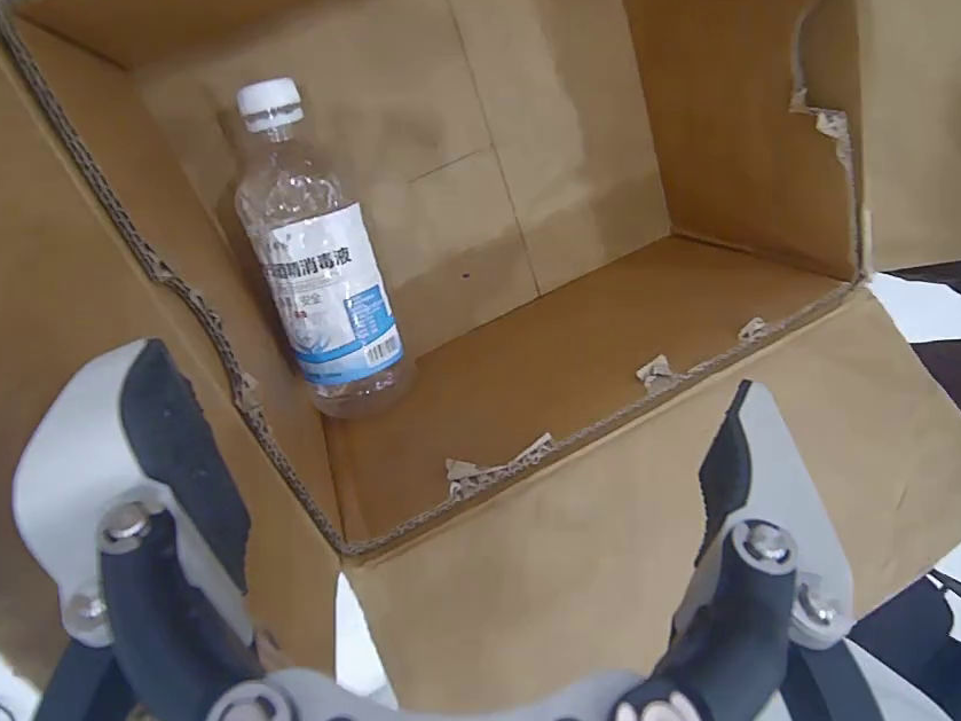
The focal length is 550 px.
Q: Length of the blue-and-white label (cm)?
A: 9.0
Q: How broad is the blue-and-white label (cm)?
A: 5.6
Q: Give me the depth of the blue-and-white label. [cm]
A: 29.0
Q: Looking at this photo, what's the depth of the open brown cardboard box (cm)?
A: 31.1
